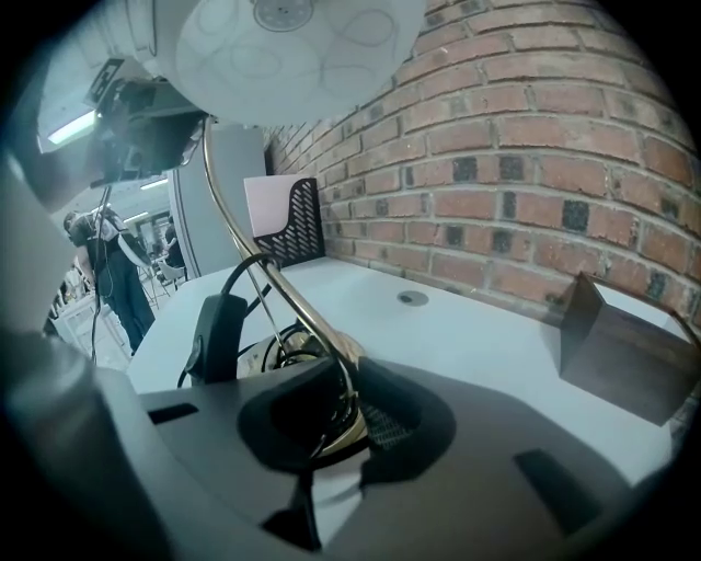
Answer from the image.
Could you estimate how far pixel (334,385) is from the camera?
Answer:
About 9.7 cm
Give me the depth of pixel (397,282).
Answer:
About 37.3 cm
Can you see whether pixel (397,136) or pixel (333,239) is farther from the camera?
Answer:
Pixel (333,239)
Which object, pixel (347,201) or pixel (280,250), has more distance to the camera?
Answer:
Pixel (280,250)
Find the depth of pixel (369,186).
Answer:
About 38.5 cm
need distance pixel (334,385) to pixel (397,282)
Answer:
About 30.7 cm
